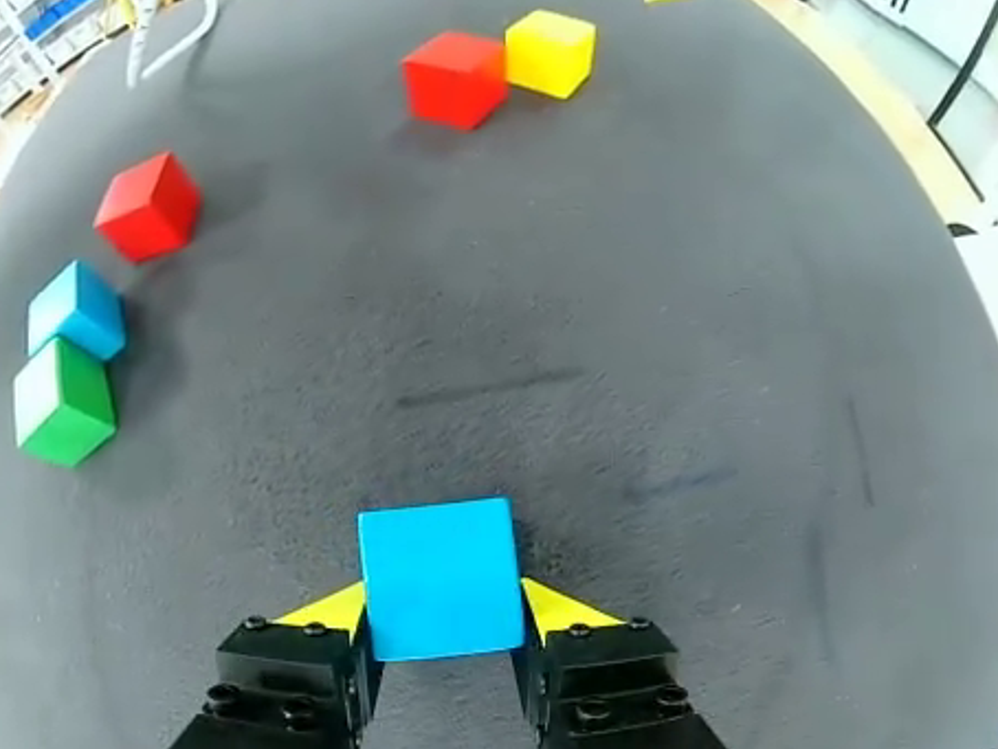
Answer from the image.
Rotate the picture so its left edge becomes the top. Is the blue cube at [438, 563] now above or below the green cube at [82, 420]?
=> Below.
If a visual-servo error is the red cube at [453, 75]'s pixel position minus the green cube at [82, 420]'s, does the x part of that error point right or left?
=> Right.
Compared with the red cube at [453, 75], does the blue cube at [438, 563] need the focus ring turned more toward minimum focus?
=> Yes.
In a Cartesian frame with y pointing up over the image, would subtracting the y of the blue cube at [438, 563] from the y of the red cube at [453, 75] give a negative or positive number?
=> Positive.
